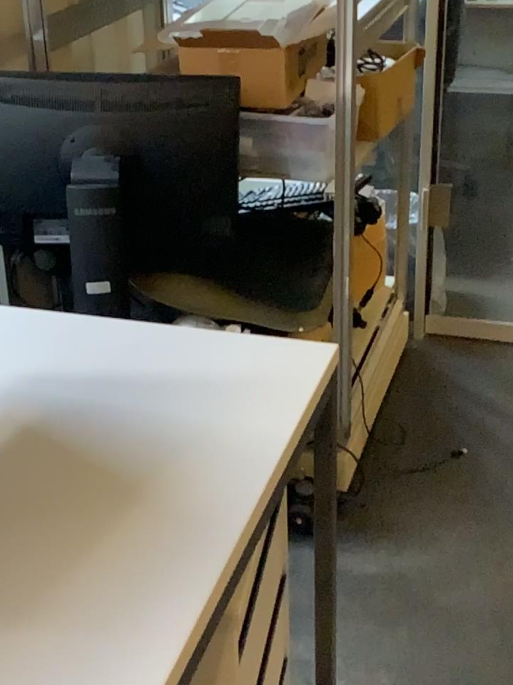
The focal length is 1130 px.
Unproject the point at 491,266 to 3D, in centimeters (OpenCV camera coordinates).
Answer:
(76, -25, 368)

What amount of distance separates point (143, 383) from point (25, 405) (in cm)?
16

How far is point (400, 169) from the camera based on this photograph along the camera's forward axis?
10.1 feet

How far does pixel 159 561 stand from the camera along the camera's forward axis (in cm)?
119

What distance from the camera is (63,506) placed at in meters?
1.28

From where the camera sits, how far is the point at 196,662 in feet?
4.53

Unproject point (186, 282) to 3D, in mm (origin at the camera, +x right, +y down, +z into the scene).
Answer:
(-151, -130, 2431)

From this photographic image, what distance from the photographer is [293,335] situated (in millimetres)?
2300

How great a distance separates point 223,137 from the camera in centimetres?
228

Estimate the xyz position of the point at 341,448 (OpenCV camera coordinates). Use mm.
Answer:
(136, 168, 1829)

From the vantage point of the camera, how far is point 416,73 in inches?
114

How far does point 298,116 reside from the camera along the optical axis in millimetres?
2381

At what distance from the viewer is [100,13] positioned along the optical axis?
109 inches
